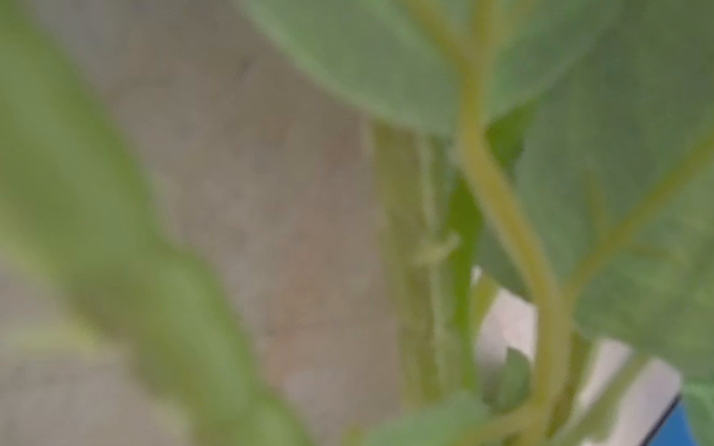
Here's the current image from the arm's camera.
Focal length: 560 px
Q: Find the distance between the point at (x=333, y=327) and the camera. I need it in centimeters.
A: About 6.8 cm.
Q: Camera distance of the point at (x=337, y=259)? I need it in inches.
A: About 2.6 in.
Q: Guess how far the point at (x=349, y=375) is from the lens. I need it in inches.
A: About 2.8 in.
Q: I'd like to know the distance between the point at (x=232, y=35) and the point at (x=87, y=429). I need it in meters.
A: About 0.038 m.
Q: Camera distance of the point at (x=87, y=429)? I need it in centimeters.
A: About 5.8 cm.
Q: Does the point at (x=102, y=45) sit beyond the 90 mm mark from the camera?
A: No.
